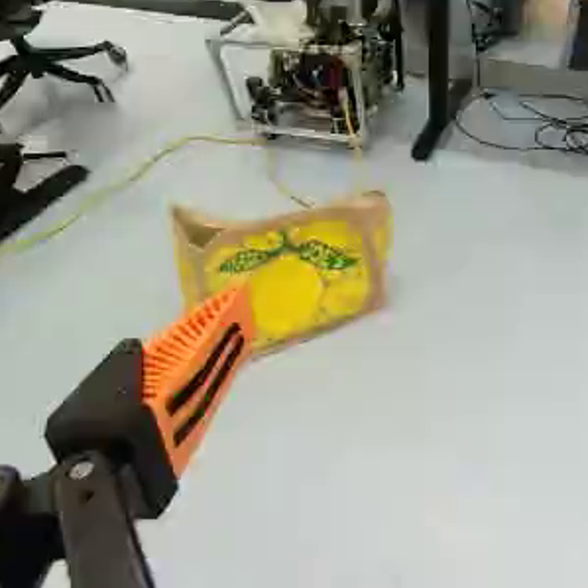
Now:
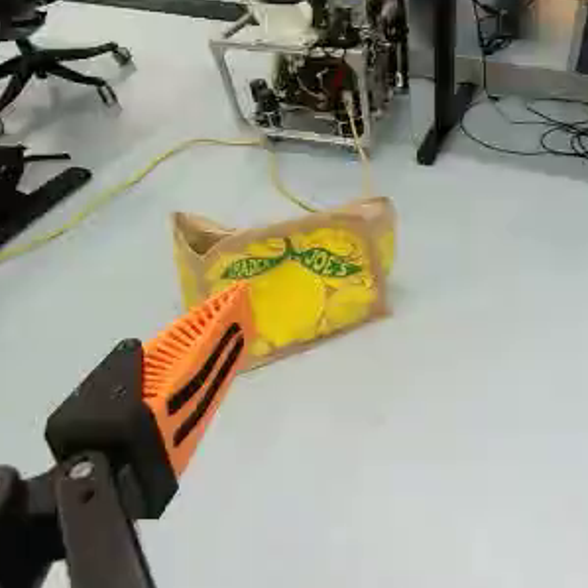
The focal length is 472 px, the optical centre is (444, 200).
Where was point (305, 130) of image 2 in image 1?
[301, 127]
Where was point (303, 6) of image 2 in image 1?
[298, 4]
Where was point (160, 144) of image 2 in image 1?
[156, 142]
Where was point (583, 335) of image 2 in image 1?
[576, 325]
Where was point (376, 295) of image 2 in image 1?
[373, 288]
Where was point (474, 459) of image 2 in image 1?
[470, 445]
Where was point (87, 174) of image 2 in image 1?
[84, 171]
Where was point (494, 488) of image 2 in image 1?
[489, 473]
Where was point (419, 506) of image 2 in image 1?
[416, 491]
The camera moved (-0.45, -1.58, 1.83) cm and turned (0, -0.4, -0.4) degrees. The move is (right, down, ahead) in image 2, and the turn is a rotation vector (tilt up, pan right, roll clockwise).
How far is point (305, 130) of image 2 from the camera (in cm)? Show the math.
Match in image 1: (301, 127)
Lens distortion: small
With the camera's turn undone = (301, 127) rotated by (0, 0.4, 0.4) degrees = (305, 126)
Parallax in y = 126 − 130 = -4 px, too small to triangulate
Estimated depth ≈ 160.5 cm
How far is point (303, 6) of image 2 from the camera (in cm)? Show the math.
Match in image 1: (298, 4)
Lens distortion: small
With the camera's turn undone = (298, 4) rotated by (0, 0.4, 0.4) degrees = (303, 3)
Parallax in y = 3 − 6 = -3 px, too small to triangulate
Estimated depth ≈ 133.3 cm
